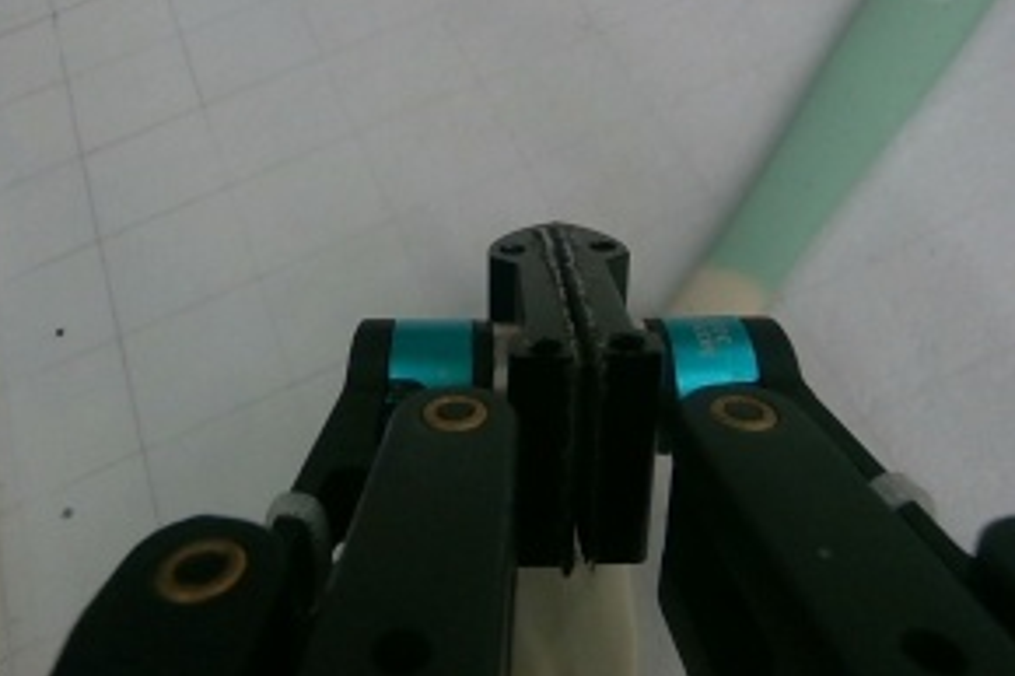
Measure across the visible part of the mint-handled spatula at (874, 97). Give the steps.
Real span ≈ 1.6 cm
Edge pixels: (823, 61), (903, 118)
Span in the image = √((903 − 823)² + (118 − 61)²) = 98 px
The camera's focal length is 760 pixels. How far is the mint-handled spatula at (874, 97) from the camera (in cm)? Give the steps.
Distance from the camera = focal length × real span / span in the image = 760 × 1.6 / 98 = 12.4 cm
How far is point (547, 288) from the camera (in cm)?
8.7
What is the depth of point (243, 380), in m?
0.116
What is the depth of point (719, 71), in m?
0.131
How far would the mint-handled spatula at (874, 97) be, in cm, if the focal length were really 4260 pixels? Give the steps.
Distance from the camera = focal length × real span / span in the image = 4260 × 1.6 / 98 = 69.6 cm
